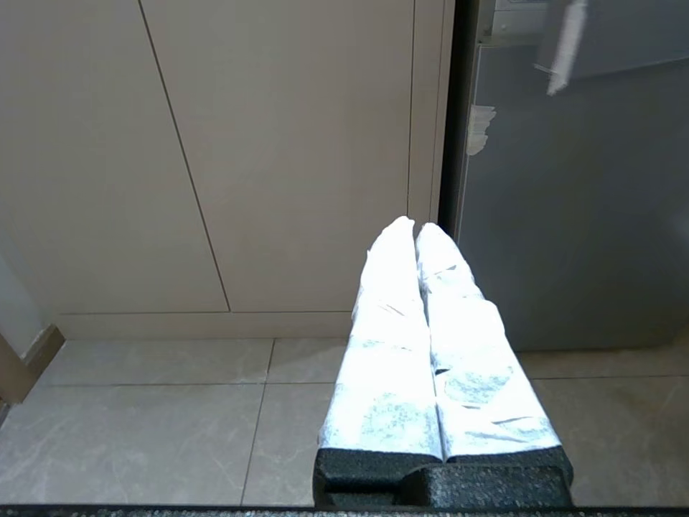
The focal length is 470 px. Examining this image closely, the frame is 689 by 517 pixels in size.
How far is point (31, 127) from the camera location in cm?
94.1

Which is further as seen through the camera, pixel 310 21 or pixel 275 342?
pixel 275 342

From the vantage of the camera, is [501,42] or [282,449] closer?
[501,42]

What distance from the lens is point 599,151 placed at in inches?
33.02

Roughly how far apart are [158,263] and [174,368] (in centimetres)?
29.9

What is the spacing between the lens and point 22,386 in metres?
1.208

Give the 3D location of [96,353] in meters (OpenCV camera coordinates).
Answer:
(-0.674, 0.261, 1.317)

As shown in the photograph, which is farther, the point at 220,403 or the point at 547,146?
the point at 220,403

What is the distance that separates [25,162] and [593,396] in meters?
1.382

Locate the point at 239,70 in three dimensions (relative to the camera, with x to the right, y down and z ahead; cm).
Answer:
(-18.6, -33.6, 85.6)

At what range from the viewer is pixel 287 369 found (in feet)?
4.065

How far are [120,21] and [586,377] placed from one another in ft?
4.174

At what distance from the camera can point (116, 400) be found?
1.196 metres

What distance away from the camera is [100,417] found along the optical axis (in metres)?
1.162

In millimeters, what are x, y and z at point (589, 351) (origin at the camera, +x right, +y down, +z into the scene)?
(666, 253, 1226)

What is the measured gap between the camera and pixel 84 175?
3.299 ft

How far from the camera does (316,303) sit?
123.1cm

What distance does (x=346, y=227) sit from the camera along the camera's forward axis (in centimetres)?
107.4

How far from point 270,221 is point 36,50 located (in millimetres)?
511

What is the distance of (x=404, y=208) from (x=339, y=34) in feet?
1.216

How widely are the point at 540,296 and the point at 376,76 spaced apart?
62.9cm
